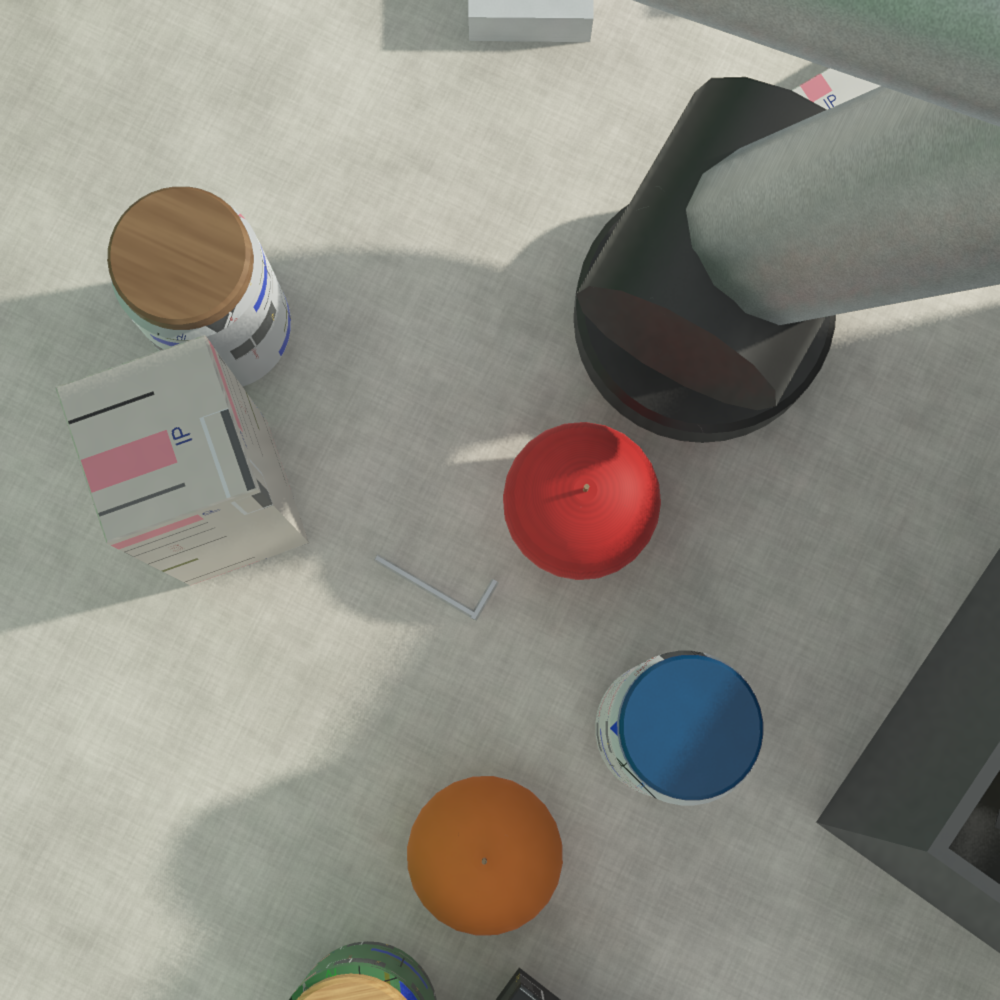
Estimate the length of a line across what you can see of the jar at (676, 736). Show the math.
Actual size ~ 6.9 cm
Edges: (656, 798), (704, 653)
Apparent size = sqrt((704 - 656)**2 + (798 - 653)**2) = 153 px
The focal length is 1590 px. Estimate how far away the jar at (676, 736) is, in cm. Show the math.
Distance = focal length * actual size / apparent size = 1590 * 6.9 / 153 = 71.7 cm
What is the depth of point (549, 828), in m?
0.790
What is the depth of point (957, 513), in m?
0.868
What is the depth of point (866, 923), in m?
0.836
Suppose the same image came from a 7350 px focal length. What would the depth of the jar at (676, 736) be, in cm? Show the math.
Distance = focal length * actual size / apparent size = 7350 * 6.9 / 153 = 331.5 cm
